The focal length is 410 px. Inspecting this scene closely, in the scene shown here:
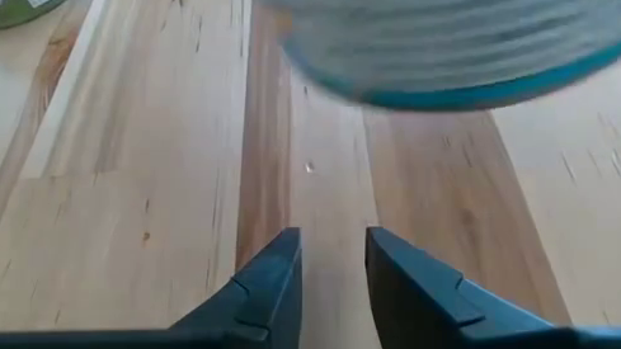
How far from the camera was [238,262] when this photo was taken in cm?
12.4

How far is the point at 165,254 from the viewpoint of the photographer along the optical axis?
0.420 ft

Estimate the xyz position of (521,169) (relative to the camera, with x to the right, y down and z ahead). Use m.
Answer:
(0.065, -0.002, 0.129)

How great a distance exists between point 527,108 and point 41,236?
17.1cm

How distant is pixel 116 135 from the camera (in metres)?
0.159

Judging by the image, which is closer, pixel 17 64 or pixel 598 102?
pixel 598 102

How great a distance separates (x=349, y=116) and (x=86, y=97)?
114mm

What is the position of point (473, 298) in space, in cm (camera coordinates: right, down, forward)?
(2.7, 2.0, 6.8)

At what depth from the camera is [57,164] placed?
0.508 ft

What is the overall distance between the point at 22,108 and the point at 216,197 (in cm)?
10.8

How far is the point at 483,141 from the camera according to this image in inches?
5.36

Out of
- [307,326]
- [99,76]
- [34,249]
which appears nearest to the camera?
[307,326]

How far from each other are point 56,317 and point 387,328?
0.099 m

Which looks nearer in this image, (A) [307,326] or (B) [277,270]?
(B) [277,270]

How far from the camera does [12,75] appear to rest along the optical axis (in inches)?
7.45

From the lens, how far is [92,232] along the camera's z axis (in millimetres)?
136

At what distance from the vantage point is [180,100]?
6.49 inches

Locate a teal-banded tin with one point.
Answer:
(457, 32)
